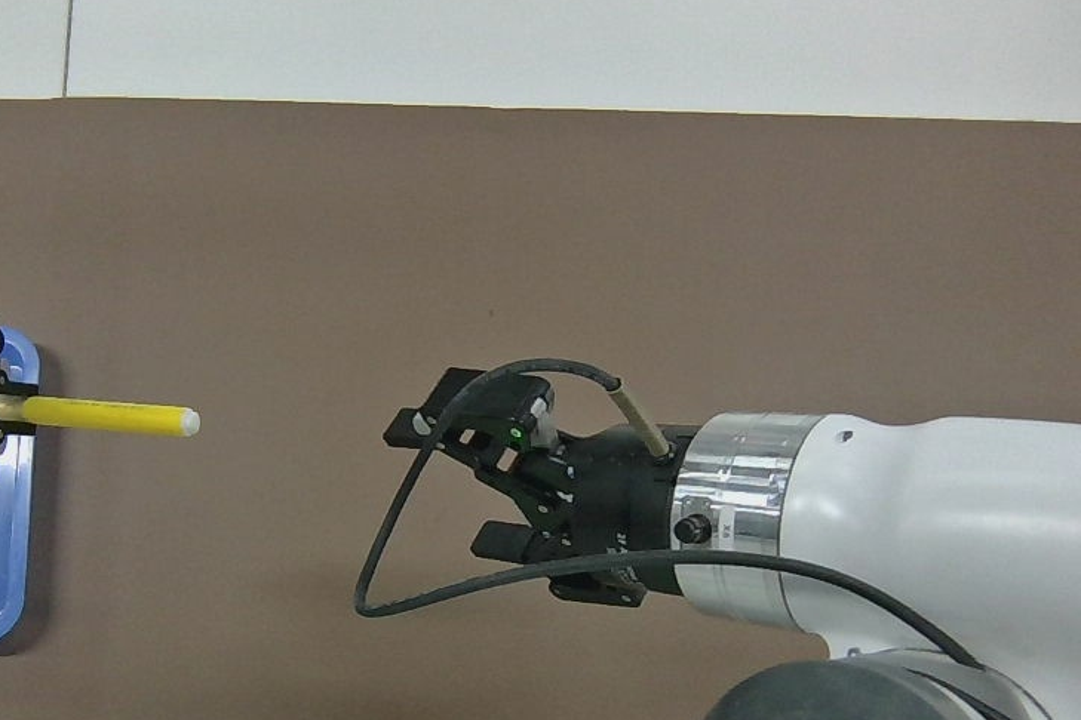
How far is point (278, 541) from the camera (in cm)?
88.0
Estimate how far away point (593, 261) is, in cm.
92.2
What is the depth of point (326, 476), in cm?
88.6
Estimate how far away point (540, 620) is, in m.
0.863
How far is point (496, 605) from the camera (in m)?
0.869
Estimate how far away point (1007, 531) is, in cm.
32.7
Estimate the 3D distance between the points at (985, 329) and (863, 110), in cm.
23.1
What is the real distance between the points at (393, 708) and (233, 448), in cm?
26.6
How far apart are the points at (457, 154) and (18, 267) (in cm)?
40.4
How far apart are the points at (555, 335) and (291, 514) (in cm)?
28.2
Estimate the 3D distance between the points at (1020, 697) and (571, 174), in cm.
70.1
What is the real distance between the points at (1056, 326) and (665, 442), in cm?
65.4
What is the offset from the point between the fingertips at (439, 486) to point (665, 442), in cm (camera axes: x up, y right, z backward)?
1.7, 10.1, 12.0
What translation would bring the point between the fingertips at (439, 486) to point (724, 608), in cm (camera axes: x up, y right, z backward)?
-5.1, 12.2, 13.9
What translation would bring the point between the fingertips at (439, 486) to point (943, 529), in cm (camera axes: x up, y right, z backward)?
-1.7, 17.9, 21.2
